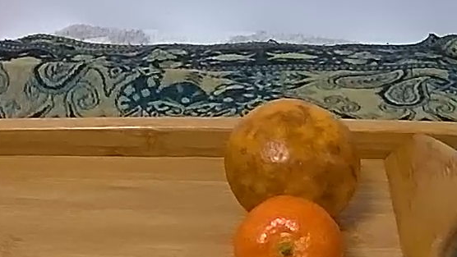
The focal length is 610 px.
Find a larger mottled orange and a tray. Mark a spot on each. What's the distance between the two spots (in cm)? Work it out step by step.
Larger mottled orange: pixel (288, 150), depth ~ 22.1 cm
Tray: pixel (41, 239), depth ~ 23.9 cm
Offset across the image ~ 10.8 cm
Depth offset = 23.9 - 22.1 = 1.8 cm
Distance = sqrt(offset across the image**2 + depth offset**2) = sqrt(10.8**2 + 1.8**2) = 10.9 cm
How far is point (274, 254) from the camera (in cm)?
19.6
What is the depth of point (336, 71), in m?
0.430
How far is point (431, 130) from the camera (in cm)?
28.2
